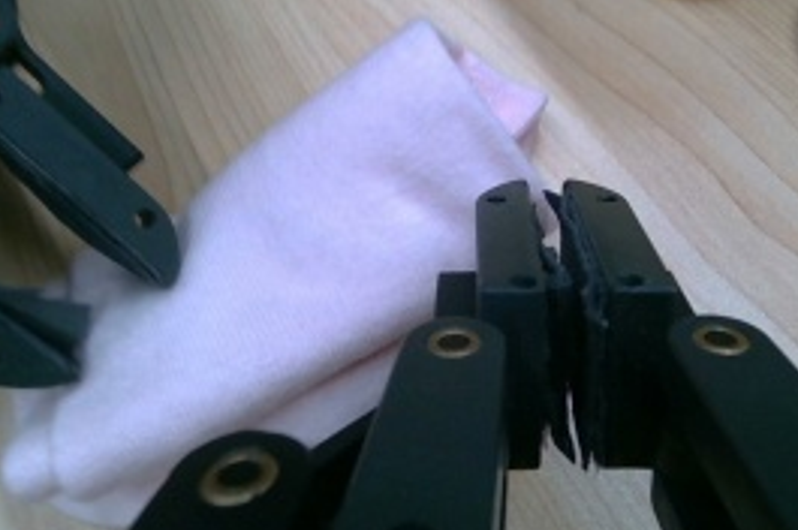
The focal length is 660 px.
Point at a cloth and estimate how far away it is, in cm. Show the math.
Pixel: (329, 227)
Opposite edges: (6, 484), (537, 114)
Apparent span = sqrt((537 - 6)^2 + (484 - 114)^2) = 647 px
Real span: about 9.8 cm
Distance from the camera = focal length * real span / apparent span = 660 * 9.8 / 647 = 10.0 cm
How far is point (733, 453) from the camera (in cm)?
5.2
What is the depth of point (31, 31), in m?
0.15
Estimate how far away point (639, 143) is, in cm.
15.2
